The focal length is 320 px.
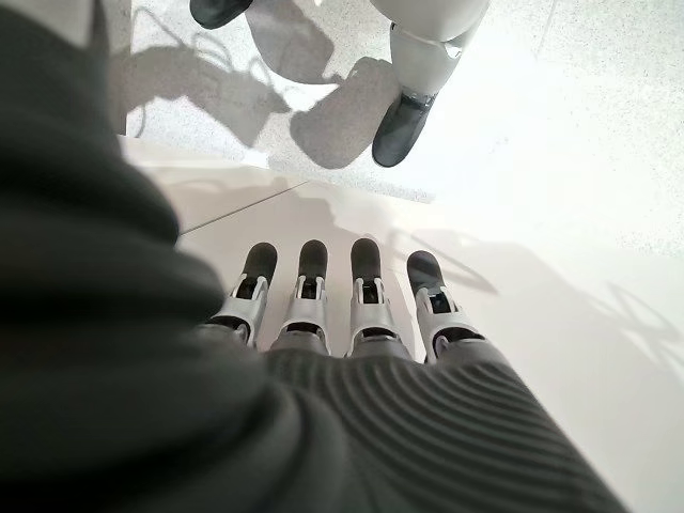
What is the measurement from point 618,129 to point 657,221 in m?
0.17

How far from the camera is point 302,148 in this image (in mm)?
544

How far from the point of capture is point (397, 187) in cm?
55.8

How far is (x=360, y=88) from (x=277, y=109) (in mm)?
140

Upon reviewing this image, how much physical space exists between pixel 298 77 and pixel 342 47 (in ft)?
0.26

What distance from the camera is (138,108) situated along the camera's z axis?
54.7 centimetres

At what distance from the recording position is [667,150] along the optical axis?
468 millimetres

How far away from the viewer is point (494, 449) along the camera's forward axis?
53 mm

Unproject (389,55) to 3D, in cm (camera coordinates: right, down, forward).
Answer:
(11.6, -31.2, 48.1)

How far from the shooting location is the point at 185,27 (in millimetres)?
503

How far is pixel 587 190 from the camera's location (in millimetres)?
513

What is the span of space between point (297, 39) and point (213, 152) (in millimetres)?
228

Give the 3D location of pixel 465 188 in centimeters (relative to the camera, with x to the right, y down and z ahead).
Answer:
(26.3, -12.1, 54.4)

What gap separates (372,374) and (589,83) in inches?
25.19

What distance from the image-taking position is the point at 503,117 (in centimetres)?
50.2

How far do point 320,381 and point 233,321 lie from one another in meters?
0.04

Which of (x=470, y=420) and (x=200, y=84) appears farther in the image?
(x=200, y=84)

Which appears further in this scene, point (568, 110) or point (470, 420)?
point (568, 110)

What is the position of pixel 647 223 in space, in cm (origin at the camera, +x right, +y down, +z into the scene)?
(55.4, -5.7, 50.8)

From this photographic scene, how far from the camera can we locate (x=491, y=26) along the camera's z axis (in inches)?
18.39
